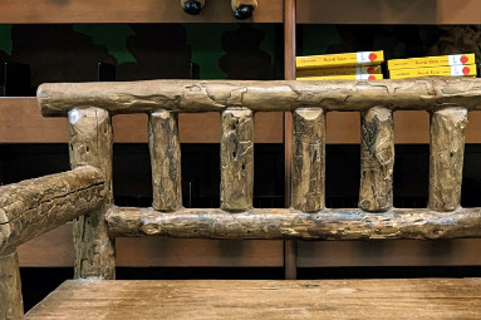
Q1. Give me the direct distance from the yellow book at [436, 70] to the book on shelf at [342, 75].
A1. 22.0 centimetres

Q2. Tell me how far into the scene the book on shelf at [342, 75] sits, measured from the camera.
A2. 185.4 centimetres

